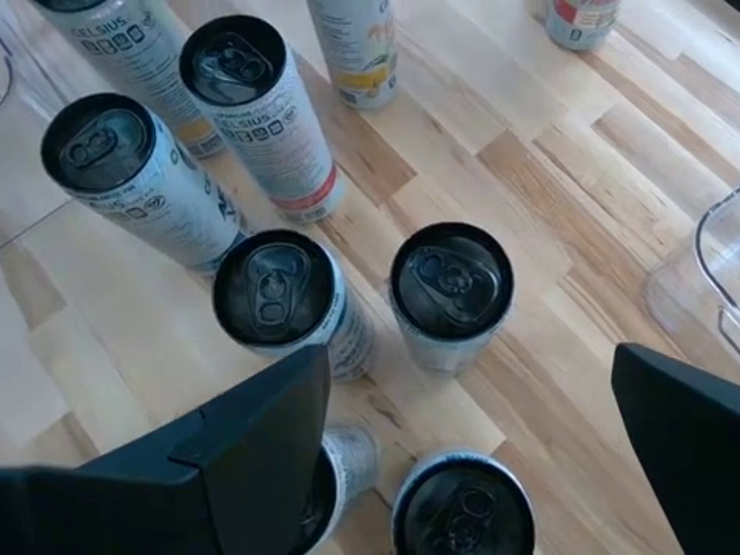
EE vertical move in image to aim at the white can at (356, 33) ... up
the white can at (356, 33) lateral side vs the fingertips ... left
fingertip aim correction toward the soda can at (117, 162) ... 16.1 cm left, 2.4 cm up
